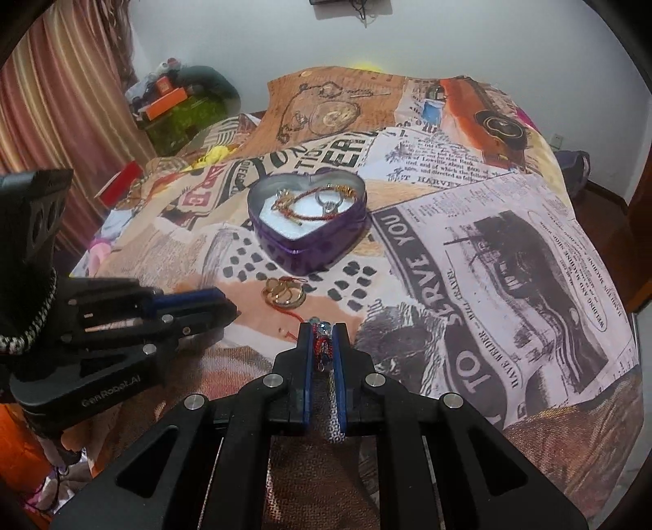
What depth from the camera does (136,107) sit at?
1.155 meters

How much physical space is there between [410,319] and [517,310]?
0.078m

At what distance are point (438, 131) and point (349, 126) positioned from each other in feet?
0.664

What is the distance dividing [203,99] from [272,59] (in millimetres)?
538

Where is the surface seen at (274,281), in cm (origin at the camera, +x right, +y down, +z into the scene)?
(-3.1, 0.9, 18.0)

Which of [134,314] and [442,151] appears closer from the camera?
[134,314]

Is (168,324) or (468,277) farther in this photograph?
(468,277)

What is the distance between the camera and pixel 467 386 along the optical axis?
4.02 inches

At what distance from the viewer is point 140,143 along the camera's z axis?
1337 mm

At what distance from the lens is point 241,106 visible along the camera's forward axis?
4.927ft

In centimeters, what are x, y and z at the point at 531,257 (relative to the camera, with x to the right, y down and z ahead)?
(17.2, -1.0, 14.8)

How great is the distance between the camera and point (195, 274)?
196 millimetres

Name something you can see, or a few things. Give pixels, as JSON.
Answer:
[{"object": "red cord bracelet", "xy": [321, 347]}]

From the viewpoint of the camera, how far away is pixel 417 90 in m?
0.579

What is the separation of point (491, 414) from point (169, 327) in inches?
6.73

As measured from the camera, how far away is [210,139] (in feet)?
3.228

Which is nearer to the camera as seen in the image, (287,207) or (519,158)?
(287,207)

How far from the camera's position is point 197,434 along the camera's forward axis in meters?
0.053
